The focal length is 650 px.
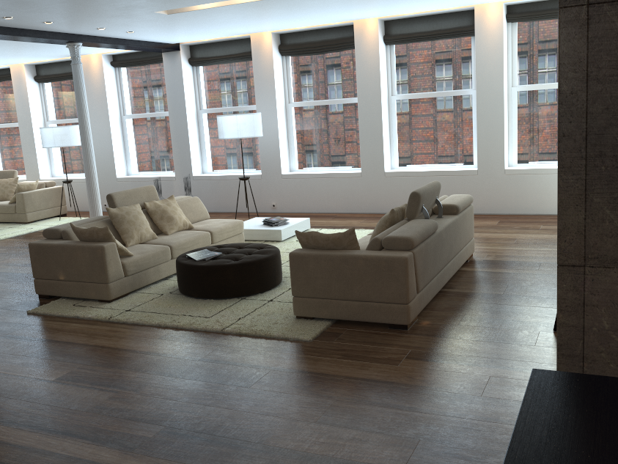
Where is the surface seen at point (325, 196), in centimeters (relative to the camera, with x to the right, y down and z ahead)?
(28, -60, 1082)

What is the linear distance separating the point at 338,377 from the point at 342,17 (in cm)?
659

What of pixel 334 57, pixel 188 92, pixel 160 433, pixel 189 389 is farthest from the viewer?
pixel 188 92

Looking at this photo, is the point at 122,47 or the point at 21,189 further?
the point at 21,189

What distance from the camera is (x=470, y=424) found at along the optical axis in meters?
3.49

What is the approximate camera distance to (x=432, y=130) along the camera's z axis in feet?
33.4

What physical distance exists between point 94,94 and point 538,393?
39.7 ft

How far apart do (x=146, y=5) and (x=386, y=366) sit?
516 centimetres

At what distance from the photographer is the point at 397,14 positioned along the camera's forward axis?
31.1 ft

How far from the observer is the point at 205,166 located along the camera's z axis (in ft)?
39.7

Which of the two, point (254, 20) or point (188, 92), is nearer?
point (254, 20)

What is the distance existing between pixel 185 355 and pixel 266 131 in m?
6.78

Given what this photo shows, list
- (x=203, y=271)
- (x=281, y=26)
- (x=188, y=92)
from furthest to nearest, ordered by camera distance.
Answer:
(x=188, y=92) > (x=281, y=26) > (x=203, y=271)

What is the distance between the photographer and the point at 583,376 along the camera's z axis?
1.81 metres

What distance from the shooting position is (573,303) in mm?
2664

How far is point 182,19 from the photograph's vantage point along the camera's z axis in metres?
8.58

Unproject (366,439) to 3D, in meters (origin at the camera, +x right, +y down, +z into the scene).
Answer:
(0.30, 1.09, 3.41)

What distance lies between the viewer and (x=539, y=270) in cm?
645

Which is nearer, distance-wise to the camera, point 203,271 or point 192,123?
point 203,271

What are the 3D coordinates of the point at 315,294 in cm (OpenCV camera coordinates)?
(5, 50, 526)

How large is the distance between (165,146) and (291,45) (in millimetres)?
3280

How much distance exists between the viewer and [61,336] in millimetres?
5405

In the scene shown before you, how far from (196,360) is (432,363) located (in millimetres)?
1672
